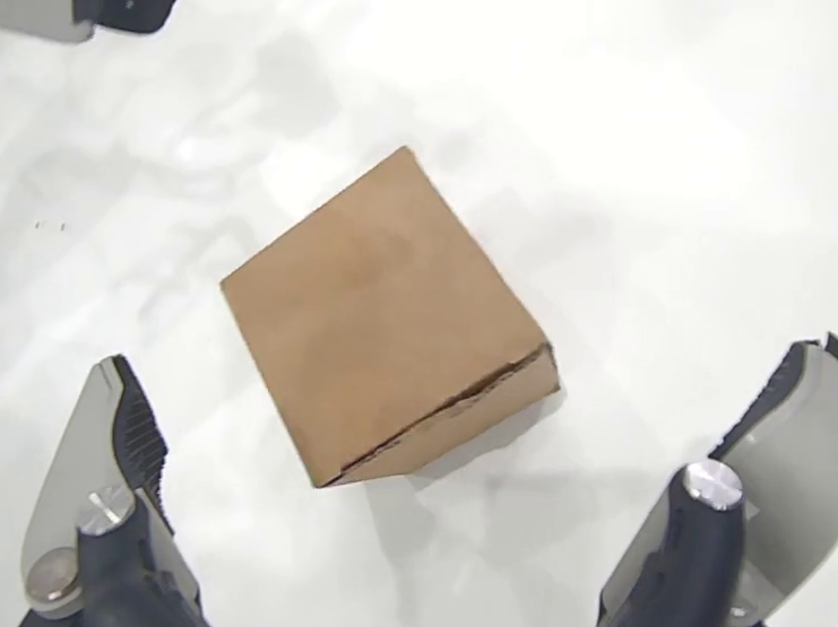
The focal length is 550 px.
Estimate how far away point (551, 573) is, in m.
0.214
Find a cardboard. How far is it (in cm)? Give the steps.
Position in the image: (390, 342)
Endpoints: (268, 390), (491, 262)
Span in the image = √((491 − 268)² + (390 − 262)²) = 257 px
Physical span ≈ 8.4 cm
Depth = focal length × physical span / span in the image = 550 × 8.4 / 257 = 18.0 cm
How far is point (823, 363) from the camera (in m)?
0.084
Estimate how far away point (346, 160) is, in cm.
28.4
